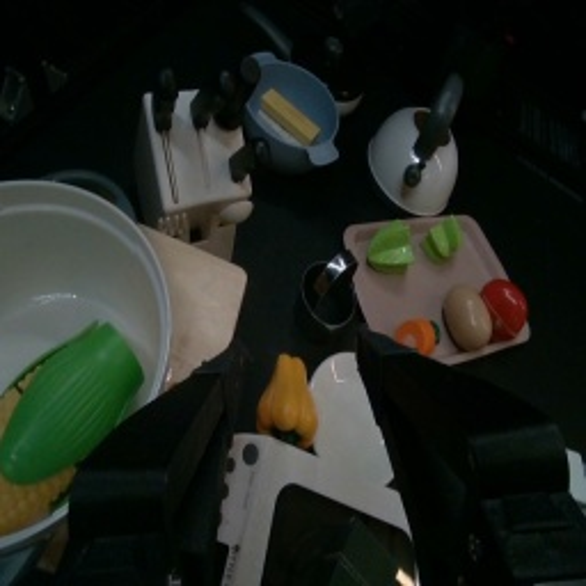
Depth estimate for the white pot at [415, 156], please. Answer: In camera coordinates, the white pot at [415, 156] has a depth of 0.438 meters.
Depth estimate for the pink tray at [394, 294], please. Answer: In camera coordinates, the pink tray at [394, 294] has a depth of 0.416 meters.
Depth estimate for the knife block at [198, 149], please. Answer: In camera coordinates, the knife block at [198, 149] has a depth of 0.302 meters.
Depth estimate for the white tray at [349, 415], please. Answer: In camera coordinates, the white tray at [349, 415] has a depth of 0.337 meters.
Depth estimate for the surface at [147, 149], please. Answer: In camera coordinates, the surface at [147, 149] has a depth of 0.303 meters.
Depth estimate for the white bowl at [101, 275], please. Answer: In camera coordinates, the white bowl at [101, 275] has a depth of 0.267 meters.
